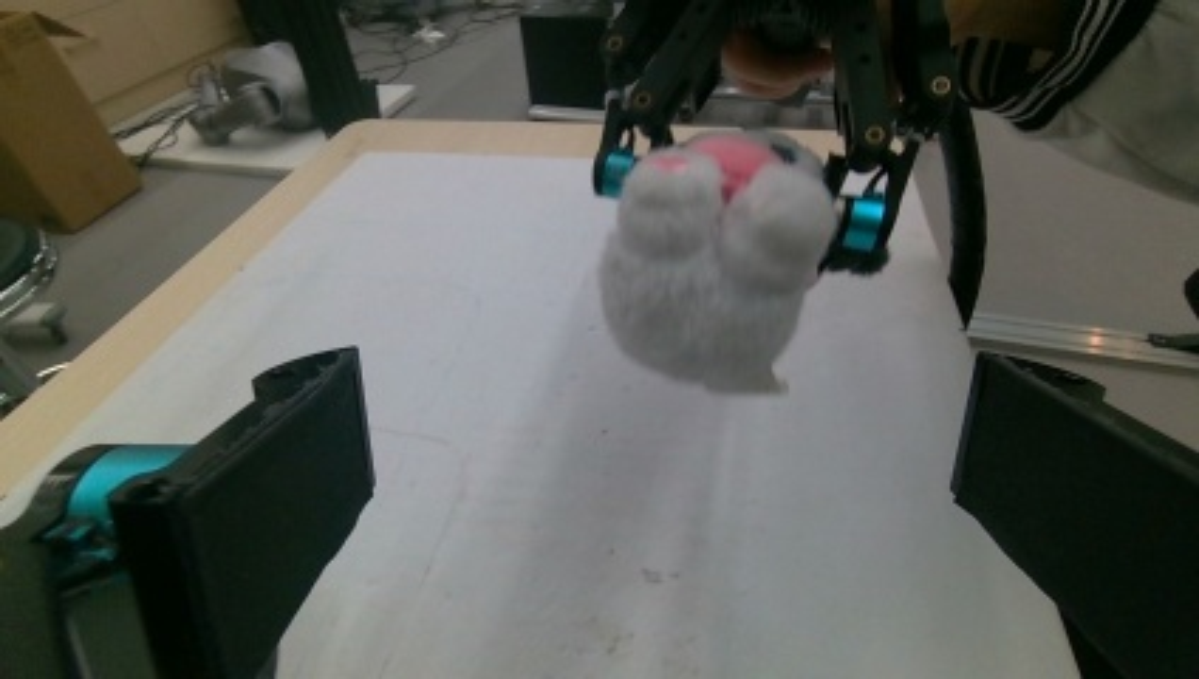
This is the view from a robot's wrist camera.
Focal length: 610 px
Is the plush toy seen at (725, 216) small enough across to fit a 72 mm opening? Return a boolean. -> True
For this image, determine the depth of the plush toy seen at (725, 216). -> That's 129 mm.
